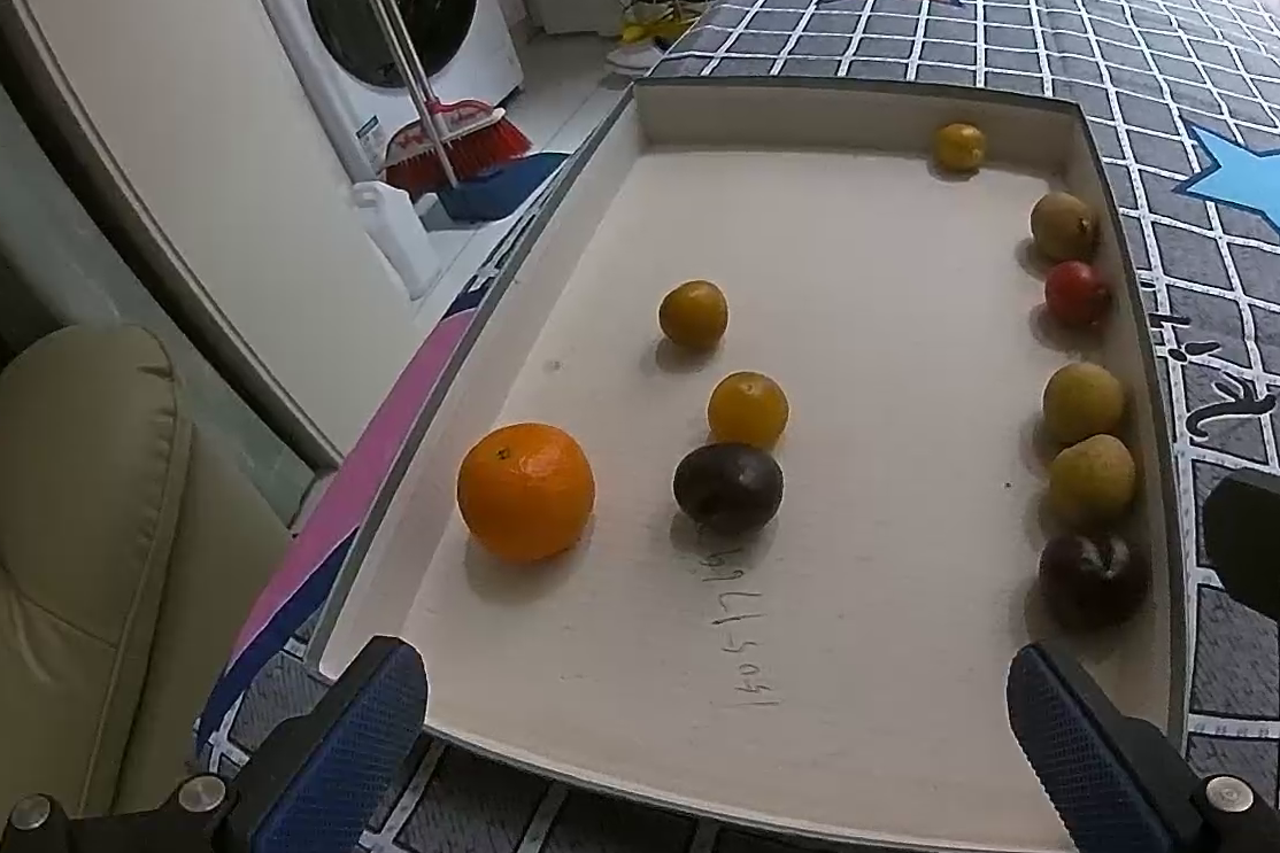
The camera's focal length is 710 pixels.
Prompt: Quick check: is the large orange at 526,480 narrow enough for fingers that open to 60 millimeters?
Response: yes

Prompt: right or left: where does the large orange at 526,480 have to go to get to the white tray at 814,677?
Response: right

Prompt: Hey, in this wrist-cam shot, is the white tray at 814,677 down or up from the large orange at 526,480?
Response: down

